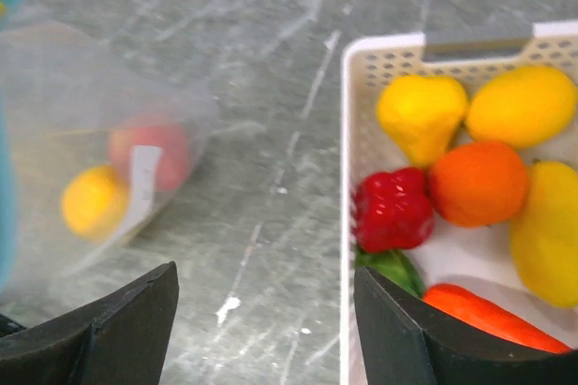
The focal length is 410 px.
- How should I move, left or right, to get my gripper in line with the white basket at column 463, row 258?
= right
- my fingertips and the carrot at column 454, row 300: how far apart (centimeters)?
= 24.1
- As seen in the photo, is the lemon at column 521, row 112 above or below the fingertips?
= above
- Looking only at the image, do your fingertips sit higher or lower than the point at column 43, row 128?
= lower
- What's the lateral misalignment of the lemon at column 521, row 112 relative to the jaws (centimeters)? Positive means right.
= 19.8
